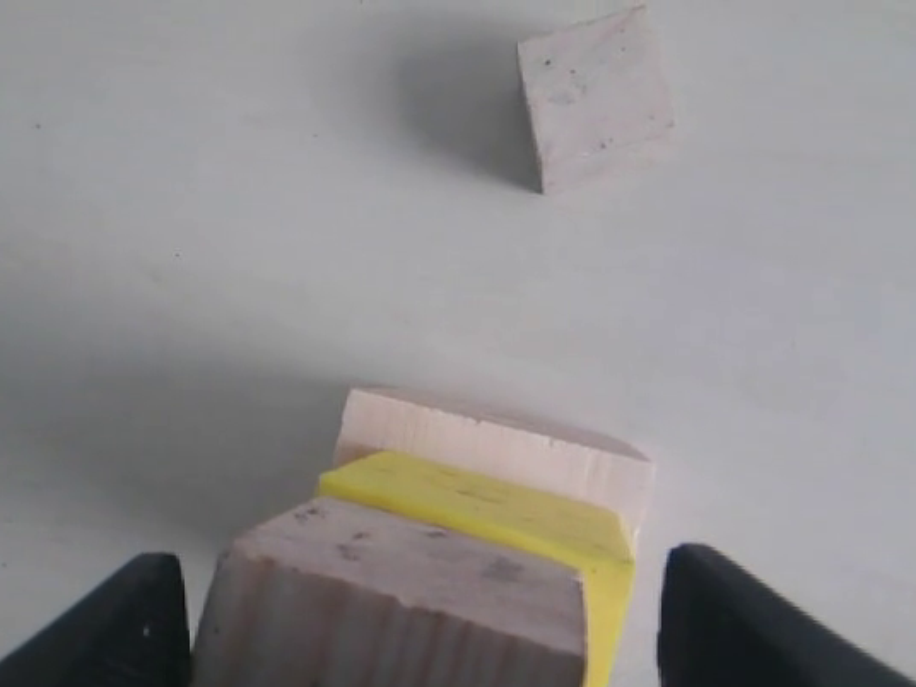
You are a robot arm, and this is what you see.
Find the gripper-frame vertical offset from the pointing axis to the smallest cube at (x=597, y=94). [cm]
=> 6.4 centimeters up
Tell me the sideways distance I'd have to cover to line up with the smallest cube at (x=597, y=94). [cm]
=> 5.4 centimeters to the right
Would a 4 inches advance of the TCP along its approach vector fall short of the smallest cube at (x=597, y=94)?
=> Yes
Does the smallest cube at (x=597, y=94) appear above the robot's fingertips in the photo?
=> Yes
